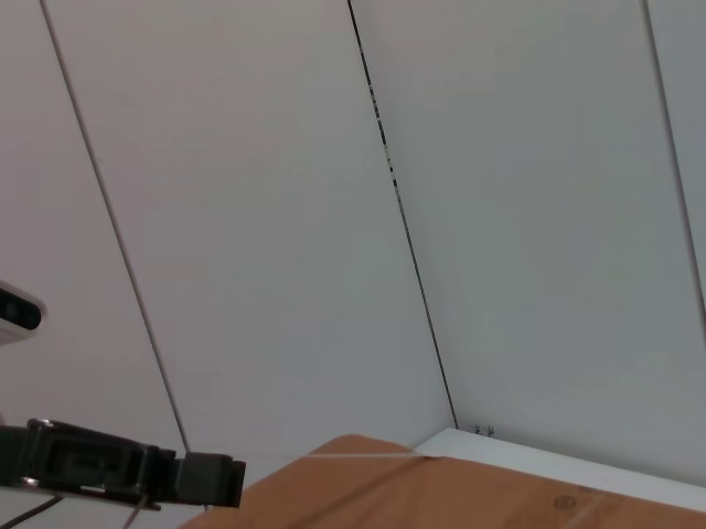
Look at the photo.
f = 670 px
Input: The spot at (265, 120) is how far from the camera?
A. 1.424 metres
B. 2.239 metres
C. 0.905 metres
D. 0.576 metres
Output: C
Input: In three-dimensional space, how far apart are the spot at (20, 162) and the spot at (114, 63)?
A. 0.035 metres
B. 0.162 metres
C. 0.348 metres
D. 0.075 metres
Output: B
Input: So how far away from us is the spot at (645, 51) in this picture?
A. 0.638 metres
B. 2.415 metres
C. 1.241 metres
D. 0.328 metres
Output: A
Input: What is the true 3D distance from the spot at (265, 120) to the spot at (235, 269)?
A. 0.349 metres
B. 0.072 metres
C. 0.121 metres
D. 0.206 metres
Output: D
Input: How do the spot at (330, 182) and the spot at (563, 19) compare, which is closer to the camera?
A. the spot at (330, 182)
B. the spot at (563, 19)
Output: B
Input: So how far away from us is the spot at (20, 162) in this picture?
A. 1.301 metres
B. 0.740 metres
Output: B
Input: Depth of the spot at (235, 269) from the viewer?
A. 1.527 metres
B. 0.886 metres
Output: B
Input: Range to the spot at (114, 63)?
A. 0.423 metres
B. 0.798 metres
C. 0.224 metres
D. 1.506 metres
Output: B
